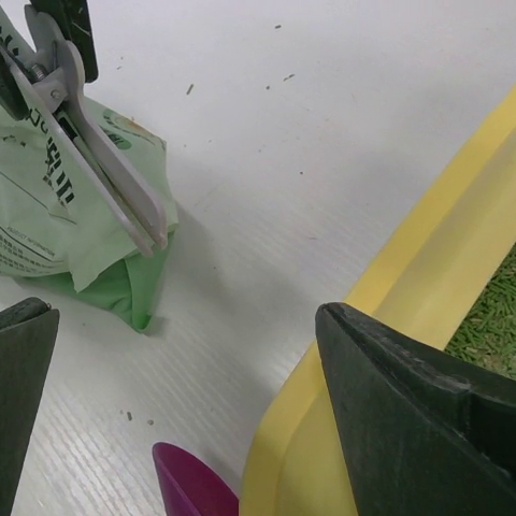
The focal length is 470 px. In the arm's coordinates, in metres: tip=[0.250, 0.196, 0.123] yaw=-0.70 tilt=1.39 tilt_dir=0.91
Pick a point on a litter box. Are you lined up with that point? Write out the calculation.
Litter box: pixel (421, 284)
Where the gripper would land if it went straight down: (234, 395)
Error right in the image ~ 0.075 m
Error up in the image ~ 0.007 m
Image right, in the arm's axes = (cos(yaw), sin(yaw)) = (cos(-0.70), sin(-0.70)) = (0.765, -0.644)
Image up, in the arm's axes = (-sin(yaw), cos(yaw)) = (0.644, 0.765)
Move = error right * image right + error up * image up = 0.075 * (0.765, -0.644) + 0.007 * (0.644, 0.765) = (0.062, -0.043) m
New position = tip + move = (0.250, 0.196) + (0.062, -0.043) = (0.312, 0.153) m
Distance to move = sqrt(0.062**2 + (-0.043)**2) = 0.075 m
Lined up (within 0.02 m)? 0.075 >= 0.02, so no
